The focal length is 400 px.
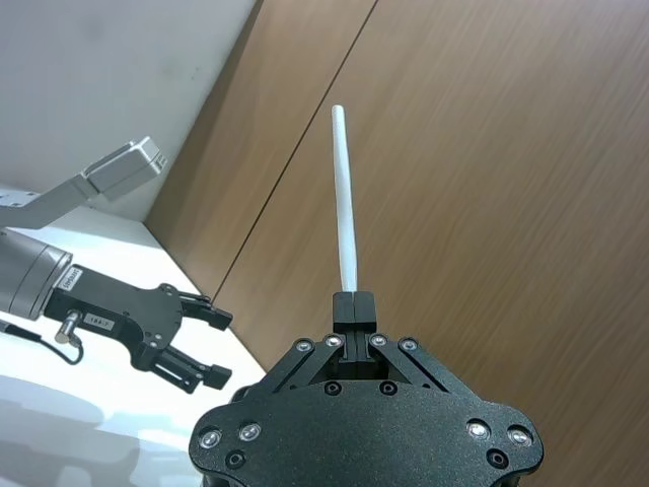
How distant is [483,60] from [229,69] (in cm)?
69.7

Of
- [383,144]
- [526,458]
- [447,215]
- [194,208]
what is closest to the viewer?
[526,458]

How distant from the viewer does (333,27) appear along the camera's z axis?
31.09 inches

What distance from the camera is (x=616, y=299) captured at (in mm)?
386

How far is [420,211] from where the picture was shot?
54.5cm

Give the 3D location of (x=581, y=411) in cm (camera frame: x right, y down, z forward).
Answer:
(24.5, 16.2, 37.9)

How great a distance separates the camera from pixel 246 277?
0.760 metres

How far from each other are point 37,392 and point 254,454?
399 millimetres

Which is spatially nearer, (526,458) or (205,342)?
(526,458)

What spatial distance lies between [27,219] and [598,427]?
0.504 m

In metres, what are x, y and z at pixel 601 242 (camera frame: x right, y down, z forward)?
(0.282, 0.000, 0.405)

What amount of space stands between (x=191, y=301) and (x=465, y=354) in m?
0.309

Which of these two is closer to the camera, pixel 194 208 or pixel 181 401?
pixel 181 401

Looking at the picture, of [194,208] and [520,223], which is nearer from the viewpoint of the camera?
[520,223]

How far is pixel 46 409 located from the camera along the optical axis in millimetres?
372

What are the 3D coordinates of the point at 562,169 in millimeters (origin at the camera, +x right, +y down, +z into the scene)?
(266, -83, 445)

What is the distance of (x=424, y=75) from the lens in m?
0.604

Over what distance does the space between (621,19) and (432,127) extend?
23.6 cm

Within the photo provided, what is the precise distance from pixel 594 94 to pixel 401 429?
1.616ft

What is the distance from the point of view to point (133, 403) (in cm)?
43.6

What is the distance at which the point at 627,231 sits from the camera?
39.4 cm

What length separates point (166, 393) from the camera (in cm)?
48.1

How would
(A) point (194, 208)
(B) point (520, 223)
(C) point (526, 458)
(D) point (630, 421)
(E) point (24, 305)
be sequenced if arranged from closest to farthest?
(C) point (526, 458) → (E) point (24, 305) → (D) point (630, 421) → (B) point (520, 223) → (A) point (194, 208)
